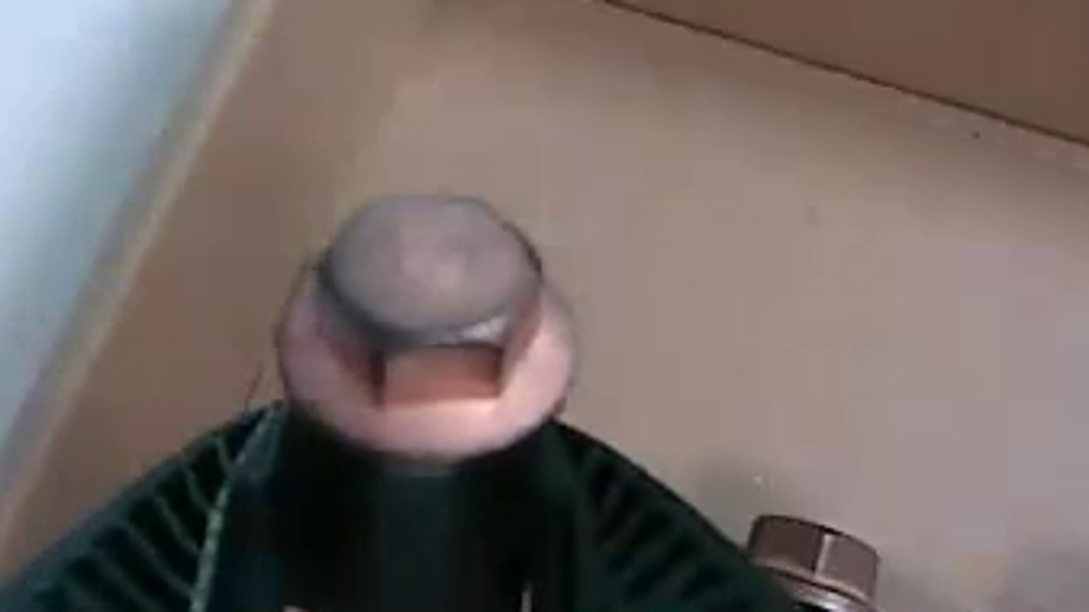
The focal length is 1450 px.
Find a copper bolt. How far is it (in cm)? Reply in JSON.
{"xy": [819, 565], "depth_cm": 16.7}
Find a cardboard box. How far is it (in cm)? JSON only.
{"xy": [993, 194], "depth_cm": 20.8}
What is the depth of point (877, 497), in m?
0.191
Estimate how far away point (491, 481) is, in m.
0.116
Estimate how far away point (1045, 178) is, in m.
0.208
